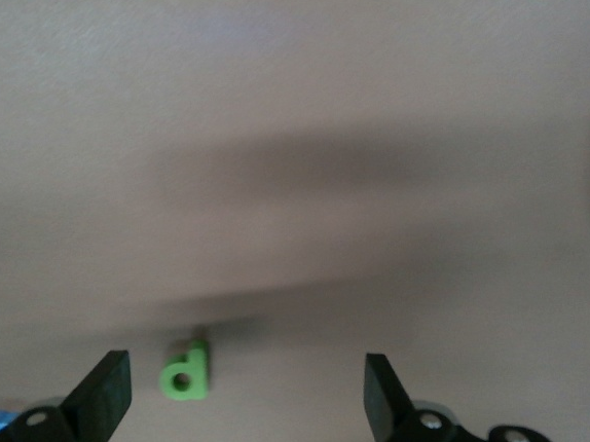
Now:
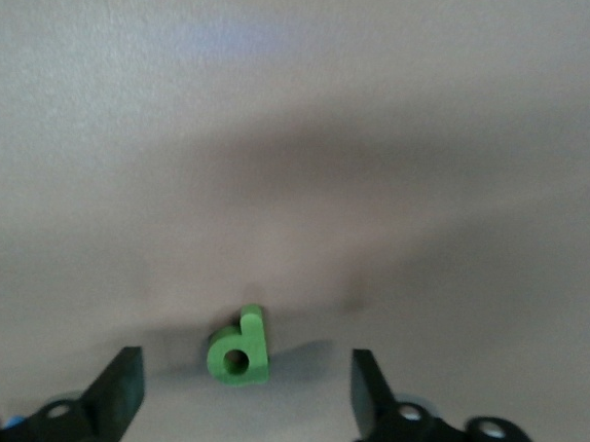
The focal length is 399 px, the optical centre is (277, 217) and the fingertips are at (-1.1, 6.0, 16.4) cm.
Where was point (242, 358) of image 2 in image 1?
[186, 379]
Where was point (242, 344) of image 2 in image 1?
[187, 369]
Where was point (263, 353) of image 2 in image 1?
[203, 376]
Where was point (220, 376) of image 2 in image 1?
[167, 391]
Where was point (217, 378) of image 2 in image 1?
[165, 392]
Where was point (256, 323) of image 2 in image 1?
[200, 354]
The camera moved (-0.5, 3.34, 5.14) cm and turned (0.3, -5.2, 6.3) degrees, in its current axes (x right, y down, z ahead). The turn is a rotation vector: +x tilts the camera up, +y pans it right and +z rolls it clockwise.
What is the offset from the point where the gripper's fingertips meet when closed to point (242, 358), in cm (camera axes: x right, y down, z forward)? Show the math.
In image 1: (186, 379)
Lens distortion: small
With the camera's turn undone = (186, 379) rotated by (-0.3, 5.2, -6.3) degrees = (241, 386)
Disparity in y = 386 - 358 = 28 px
Pixels from centre = 386 - 217 = 169 px
Depth = (focal length * move down - pixels from centre * move ahead) / disparity = (399 * 3.34 - 169 * 5.14) / 28 = (1332.66 - 868.66) / 28 = 464 / 28 = 16.6 cm
Right of the camera = (x - centre x) * depth / focal length = (242 - 277) * 16.6 / 399 = -1.5 cm
Down from the camera = (y - centre y) * depth / focal length = (358 - 217) * 16.6 / 399 = 5.9 cm
From the fingertips = (right, down, depth) - fingertips = (-1.5, 5.9, 16.6) - (-1.1, 6.0, 16.4) = (-0.4, -0.1, 0.2) cm
Is that point where the fingertips would close? yes
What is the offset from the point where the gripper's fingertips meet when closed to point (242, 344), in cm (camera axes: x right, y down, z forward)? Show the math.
In image 1: (187, 369)
Lens distortion: small
With the camera's turn undone = (187, 369) rotated by (-0.3, 5.2, -6.3) degrees = (241, 376)
Disparity in y = 376 - 344 = 32 px
Pixels from centre = 376 - 217 = 159 px
Depth = (focal length * move down - pixels from centre * move ahead) / disparity = (399 * 3.34 - 159 * 5.14) / 32 = (1332.66 - 817.26) / 32 = 515.4 / 32 = 16.1 cm
Right of the camera = (x - centre x) * depth / focal length = (242 - 277) * 16.1 / 399 = -1.4 cm
Down from the camera = (y - centre y) * depth / focal length = (344 - 217) * 16.1 / 399 = 5.1 cm
From the fingertips = (right, down, depth) - fingertips = (-1.4, 5.1, 16.1) - (-1.1, 6.0, 16.4) = (-0.3, -0.9, -0.3) cm
Is that point where the fingertips would close? yes
